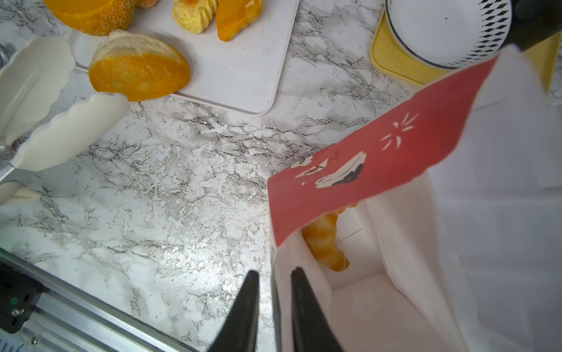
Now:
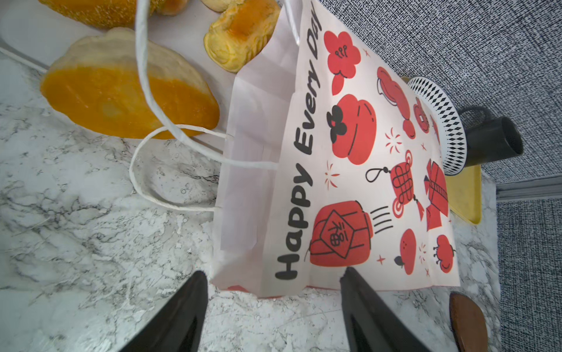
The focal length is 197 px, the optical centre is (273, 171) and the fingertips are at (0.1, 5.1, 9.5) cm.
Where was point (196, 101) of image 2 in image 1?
[163, 64]
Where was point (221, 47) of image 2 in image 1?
[181, 16]
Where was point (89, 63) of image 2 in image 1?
[98, 59]
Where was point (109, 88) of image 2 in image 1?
[111, 71]
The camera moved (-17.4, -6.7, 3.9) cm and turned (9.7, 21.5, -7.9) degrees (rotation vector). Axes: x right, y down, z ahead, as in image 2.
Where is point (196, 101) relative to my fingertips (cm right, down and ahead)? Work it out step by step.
Match in image 1: (163, 64)
Lens distortion: small
Without the rotation = (163, 64) rotated by (-9.7, -21.5, 7.9) degrees = (73, 55)
Shift in x = 73 − 196 = -123 px
Pixels from centre = 73 − 273 = -200 px
Depth = (focal length × move right − pixels from centre × move ahead) / shift = (197 × (-17.4) − (-200) × 3.9) / (-123) = (-3427.8 − (-780)) / (-123) = -2647.8 / (-123) = 21.5 cm
Right of the camera ≈ -8.4 cm
Down from the camera ≈ -7.1 cm
Offset = (right, down, depth) − fingertips = (-8.4, -7.1, 21.5) − (0.1, 5.1, 9.5) = (-8.5, -12.2, 12.0) cm
Between the fingers? no
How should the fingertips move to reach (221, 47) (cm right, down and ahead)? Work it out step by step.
Match in image 1: (181, 16)
Lens distortion: small
Without the rotation = (181, 16) rotated by (-9.7, -21.5, 7.9) degrees = (115, 17)
Shift in x = 115 − 221 = -106 px
Pixels from centre = 115 − 273 = -158 px
Depth = (focal length × move right − pixels from centre × move ahead) / shift = (197 × (-17.4) − (-158) × 3.9) / (-106) = (-3427.8 − (-616.2)) / (-106) = -2811.6 / (-106) = 26.5 cm
Right of the camera ≈ -7.0 cm
Down from the camera ≈ -15.5 cm
Offset = (right, down, depth) − fingertips = (-7.0, -15.5, 26.5) − (0.1, 5.1, 9.5) = (-7.1, -20.6, 17.0) cm
Between the fingers? no
